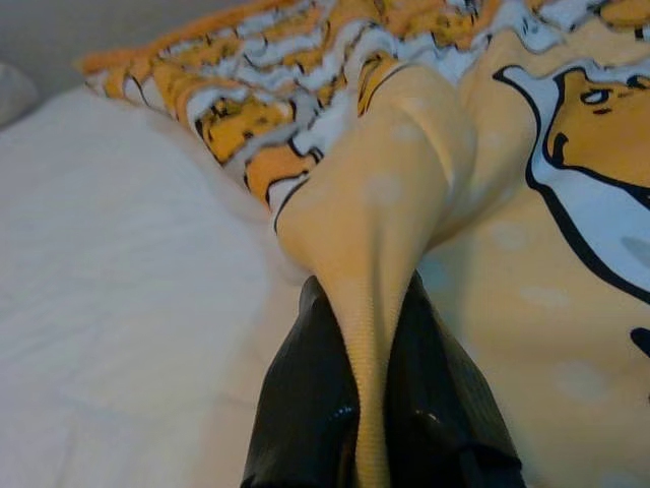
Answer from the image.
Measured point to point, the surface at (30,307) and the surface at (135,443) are 8.0 inches apart.
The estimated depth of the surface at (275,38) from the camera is 29.2 inches.
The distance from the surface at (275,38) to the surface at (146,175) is 15.9 inches.
